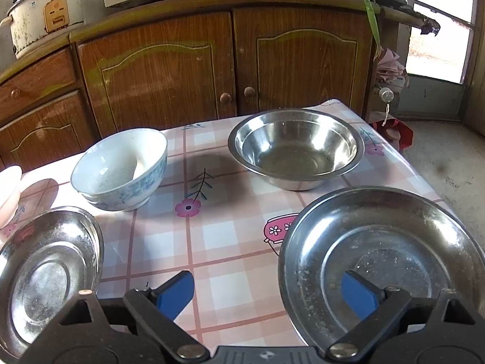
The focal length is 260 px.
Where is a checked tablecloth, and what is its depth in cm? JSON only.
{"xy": [221, 234], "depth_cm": 26.5}
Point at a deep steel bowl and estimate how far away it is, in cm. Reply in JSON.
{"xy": [296, 148], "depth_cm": 35.4}
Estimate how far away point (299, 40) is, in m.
0.513
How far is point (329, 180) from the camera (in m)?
0.321
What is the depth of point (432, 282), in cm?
21.1
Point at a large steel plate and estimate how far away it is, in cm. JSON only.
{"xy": [388, 255], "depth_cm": 23.7}
